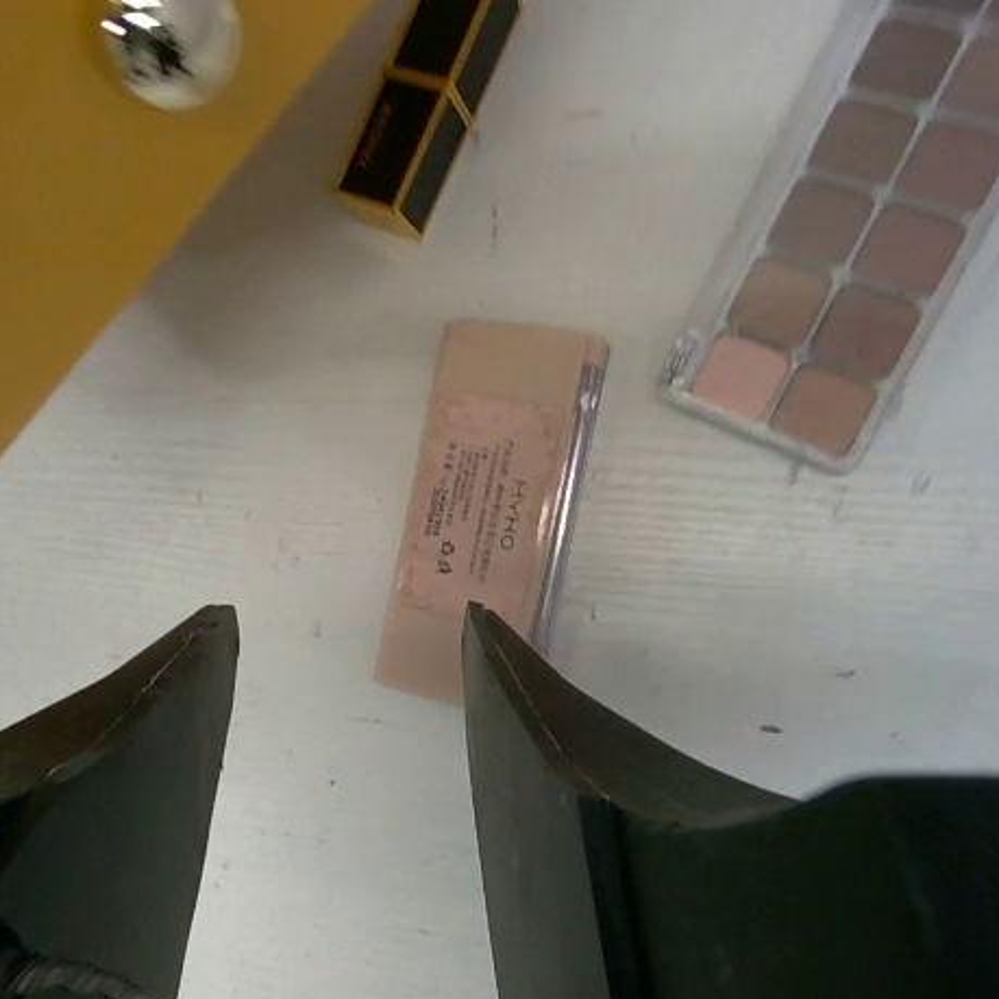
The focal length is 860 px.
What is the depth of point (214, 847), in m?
0.268
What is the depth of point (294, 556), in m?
0.263
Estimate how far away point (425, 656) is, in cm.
23.7
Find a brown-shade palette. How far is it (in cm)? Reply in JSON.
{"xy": [834, 281], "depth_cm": 20.8}
